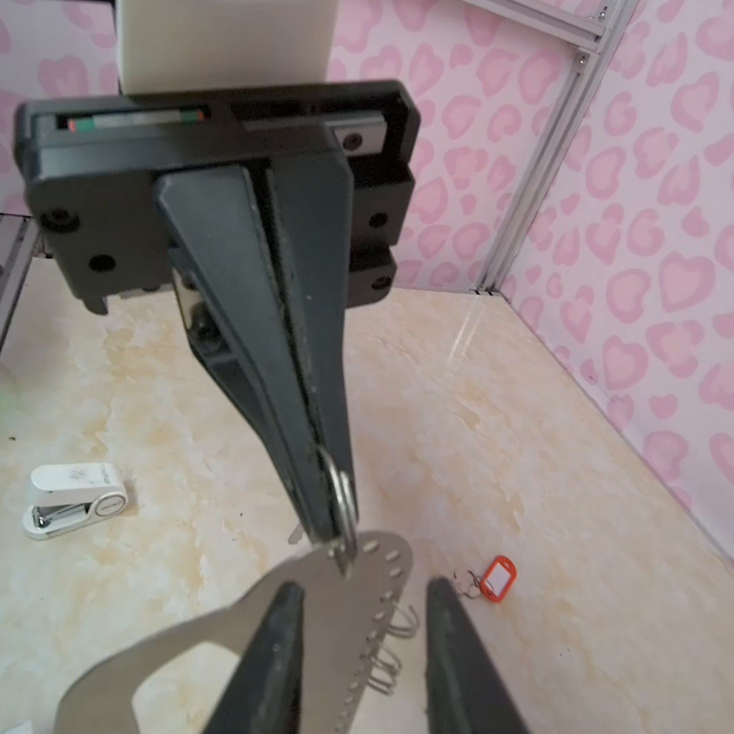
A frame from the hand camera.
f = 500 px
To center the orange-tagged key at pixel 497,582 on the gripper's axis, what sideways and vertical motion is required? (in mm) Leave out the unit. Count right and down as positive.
119, 293
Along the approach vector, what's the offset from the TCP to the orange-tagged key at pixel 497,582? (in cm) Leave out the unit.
22.7
